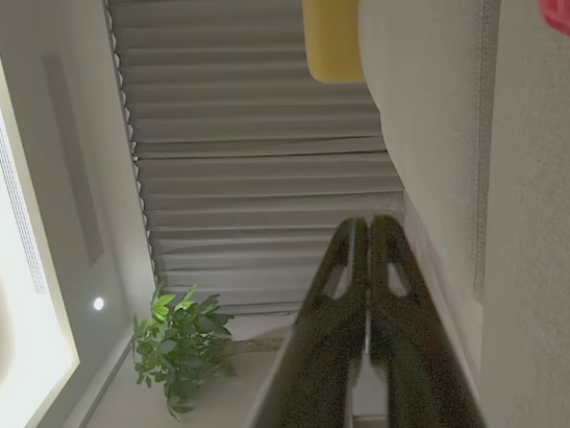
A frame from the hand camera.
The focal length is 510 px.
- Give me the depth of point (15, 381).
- 3.19 m.
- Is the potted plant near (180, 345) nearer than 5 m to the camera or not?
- Yes.
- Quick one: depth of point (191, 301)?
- 3.85 m.
